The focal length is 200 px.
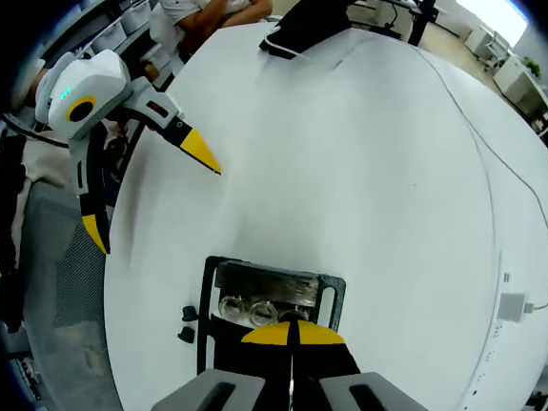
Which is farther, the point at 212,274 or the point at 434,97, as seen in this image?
the point at 434,97

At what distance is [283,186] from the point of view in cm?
20.6

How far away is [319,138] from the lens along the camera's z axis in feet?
0.712

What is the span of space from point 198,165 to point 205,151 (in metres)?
0.065

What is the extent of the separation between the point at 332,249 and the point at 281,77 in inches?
9.71

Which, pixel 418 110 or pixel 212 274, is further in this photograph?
pixel 418 110

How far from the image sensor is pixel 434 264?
0.162 m

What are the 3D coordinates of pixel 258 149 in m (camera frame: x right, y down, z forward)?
(-0.018, -0.064, 0.222)

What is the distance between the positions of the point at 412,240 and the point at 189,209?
24.4 centimetres

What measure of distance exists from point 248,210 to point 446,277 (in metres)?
0.235

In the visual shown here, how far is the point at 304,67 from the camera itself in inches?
10.22

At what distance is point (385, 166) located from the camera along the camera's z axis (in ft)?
0.653

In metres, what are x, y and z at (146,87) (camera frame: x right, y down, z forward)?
(-0.120, -0.113, 0.137)

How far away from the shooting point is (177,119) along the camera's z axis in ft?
0.506

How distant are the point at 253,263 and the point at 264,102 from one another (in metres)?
0.200

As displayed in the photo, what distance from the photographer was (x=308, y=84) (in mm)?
246

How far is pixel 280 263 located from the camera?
0.185 m

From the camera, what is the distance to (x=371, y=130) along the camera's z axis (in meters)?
0.214

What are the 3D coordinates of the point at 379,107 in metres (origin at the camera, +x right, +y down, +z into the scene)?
(0.138, -0.137, 0.223)

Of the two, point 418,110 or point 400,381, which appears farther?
point 418,110

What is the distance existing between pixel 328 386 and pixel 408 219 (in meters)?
0.189
